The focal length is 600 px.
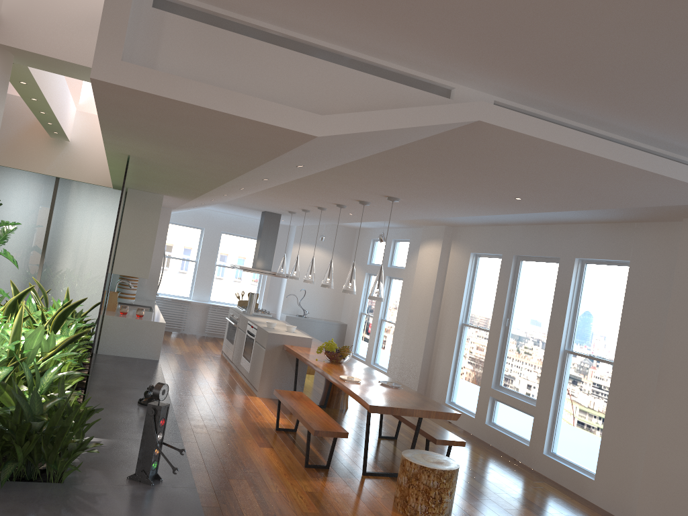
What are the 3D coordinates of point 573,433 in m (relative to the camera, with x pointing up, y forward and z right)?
(-1.81, 6.12, 2.36)

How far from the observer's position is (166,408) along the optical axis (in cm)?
344

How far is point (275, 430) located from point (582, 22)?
517cm

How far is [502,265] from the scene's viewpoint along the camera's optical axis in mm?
7622

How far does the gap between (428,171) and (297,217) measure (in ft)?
19.5

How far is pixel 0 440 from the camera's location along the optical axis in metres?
3.12

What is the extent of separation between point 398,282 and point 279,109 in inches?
329

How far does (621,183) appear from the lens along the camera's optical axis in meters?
3.46

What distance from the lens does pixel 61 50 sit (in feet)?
10.2

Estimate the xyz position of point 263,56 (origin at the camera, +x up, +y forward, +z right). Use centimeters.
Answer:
(84, 249, -34)

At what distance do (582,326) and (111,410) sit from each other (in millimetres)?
4677

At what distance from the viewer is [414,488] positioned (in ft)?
14.9

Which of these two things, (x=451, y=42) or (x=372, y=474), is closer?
(x=451, y=42)

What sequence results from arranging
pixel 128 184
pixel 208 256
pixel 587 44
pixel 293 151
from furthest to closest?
pixel 208 256 > pixel 128 184 > pixel 293 151 > pixel 587 44

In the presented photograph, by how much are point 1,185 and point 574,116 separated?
642 cm

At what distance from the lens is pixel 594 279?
6.28 meters

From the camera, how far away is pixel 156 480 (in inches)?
135

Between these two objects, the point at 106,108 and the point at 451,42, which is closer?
the point at 451,42

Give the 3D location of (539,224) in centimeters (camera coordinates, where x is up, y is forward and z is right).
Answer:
(40, 700, 229)

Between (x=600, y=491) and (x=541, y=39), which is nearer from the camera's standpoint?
(x=541, y=39)

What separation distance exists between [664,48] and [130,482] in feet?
10.9

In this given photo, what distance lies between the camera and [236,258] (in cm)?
1243

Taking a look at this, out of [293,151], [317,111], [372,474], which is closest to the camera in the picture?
[317,111]
